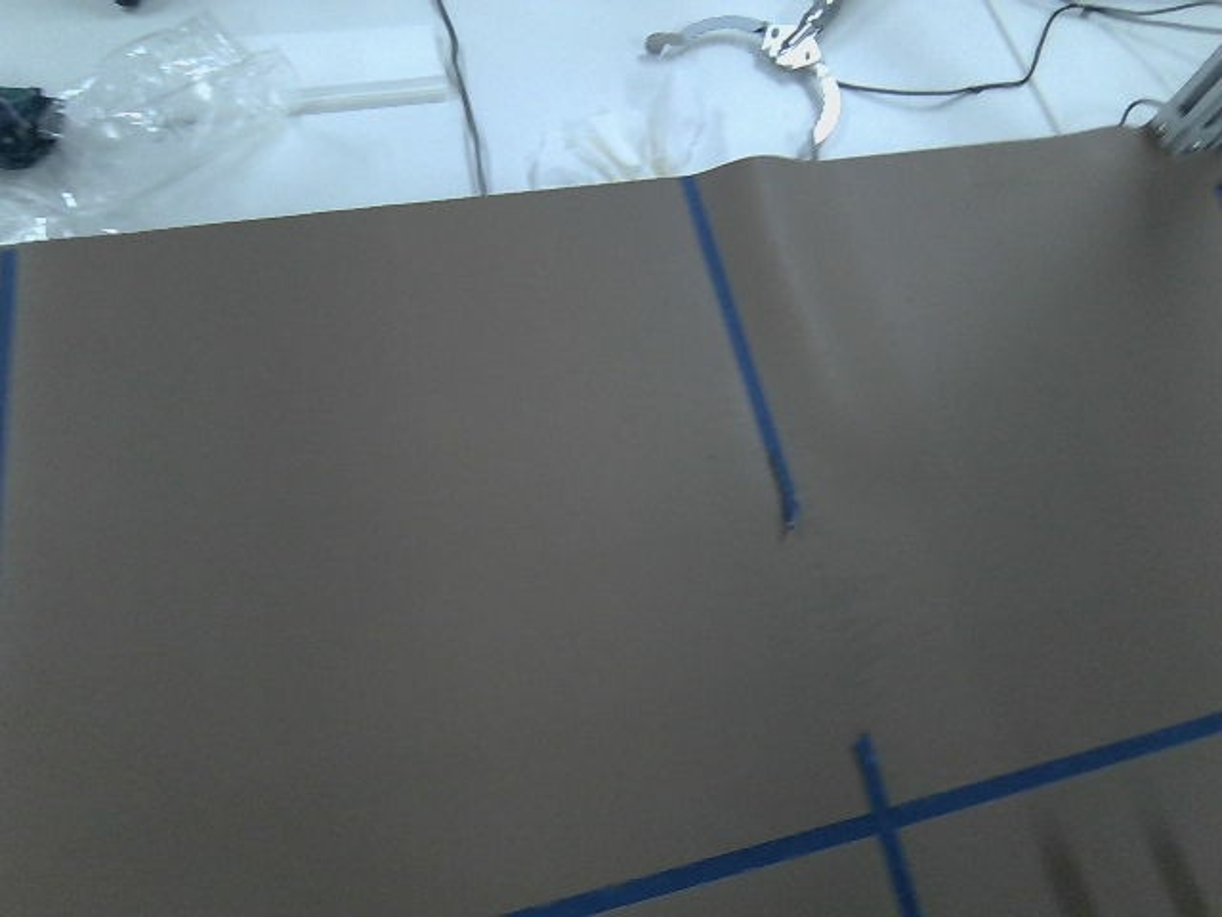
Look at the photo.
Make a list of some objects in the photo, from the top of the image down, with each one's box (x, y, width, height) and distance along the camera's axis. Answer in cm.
1. clear plastic bag: [0, 15, 296, 230], 66.3 cm
2. clear plastic bag: [529, 75, 197, 114], 73.4 cm
3. black plastic part: [0, 88, 61, 82], 61.1 cm
4. brown paper sheet: [0, 132, 1222, 785], 45.3 cm
5. blue tape strip: [682, 178, 118, 351], 53.8 cm
6. blue tape strip: [0, 248, 17, 274], 48.7 cm
7. blue tape strip: [853, 734, 69, 183], 44.7 cm

